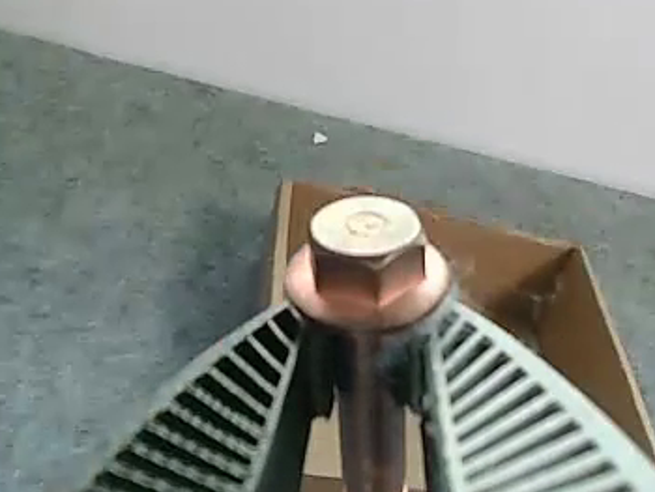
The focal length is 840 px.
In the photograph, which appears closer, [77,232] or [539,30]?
[77,232]

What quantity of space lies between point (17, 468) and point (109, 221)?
13.6 centimetres

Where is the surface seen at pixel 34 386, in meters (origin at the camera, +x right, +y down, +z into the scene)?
(-0.109, 0.052, 0.327)

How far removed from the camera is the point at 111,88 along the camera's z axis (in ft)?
1.61

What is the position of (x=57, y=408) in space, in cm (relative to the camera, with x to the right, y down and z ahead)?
(-9.9, 5.9, 32.3)

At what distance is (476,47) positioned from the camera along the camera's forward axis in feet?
1.66

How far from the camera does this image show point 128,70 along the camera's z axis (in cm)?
51.0

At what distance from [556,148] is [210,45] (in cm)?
23.4

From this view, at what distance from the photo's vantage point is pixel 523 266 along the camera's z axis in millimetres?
416

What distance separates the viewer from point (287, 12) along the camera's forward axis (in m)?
0.49

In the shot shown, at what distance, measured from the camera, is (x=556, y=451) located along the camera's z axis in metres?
0.09

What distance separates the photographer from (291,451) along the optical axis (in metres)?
0.11

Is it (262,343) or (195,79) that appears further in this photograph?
(195,79)

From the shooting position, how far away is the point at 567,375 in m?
0.40

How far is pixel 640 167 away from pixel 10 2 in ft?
1.35

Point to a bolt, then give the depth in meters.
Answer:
[367, 281], 0.104 meters

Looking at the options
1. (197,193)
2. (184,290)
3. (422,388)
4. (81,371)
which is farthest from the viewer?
(197,193)

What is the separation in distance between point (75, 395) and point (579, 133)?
361 millimetres
